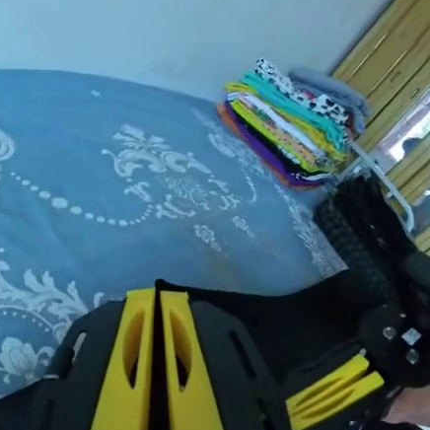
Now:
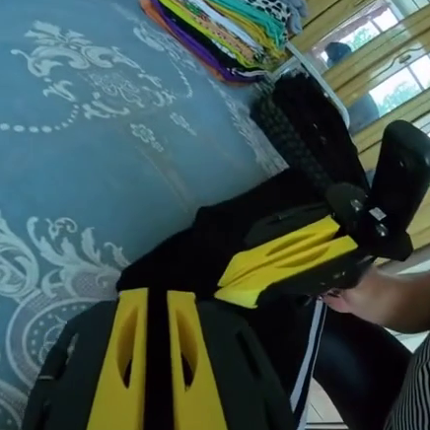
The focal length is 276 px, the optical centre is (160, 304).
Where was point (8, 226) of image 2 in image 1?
[78, 295]
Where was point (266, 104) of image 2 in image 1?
[327, 207]
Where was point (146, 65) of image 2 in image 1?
[216, 171]
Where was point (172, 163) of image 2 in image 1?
[227, 262]
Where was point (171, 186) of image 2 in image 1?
[223, 283]
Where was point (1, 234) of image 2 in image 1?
[72, 300]
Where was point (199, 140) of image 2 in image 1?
[257, 242]
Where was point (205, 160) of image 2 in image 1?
[260, 261]
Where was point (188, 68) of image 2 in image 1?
[256, 174]
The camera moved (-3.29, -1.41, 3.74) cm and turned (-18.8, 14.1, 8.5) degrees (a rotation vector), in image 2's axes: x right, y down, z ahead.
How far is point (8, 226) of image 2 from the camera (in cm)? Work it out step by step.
In image 1: (78, 295)
Lens distortion: too large to triangulate
Depth by eye ≈ 20.7 cm
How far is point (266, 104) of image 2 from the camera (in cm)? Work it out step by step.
In image 1: (327, 207)
Lens distortion: too large to triangulate
Depth by eye ≈ 59.5 cm
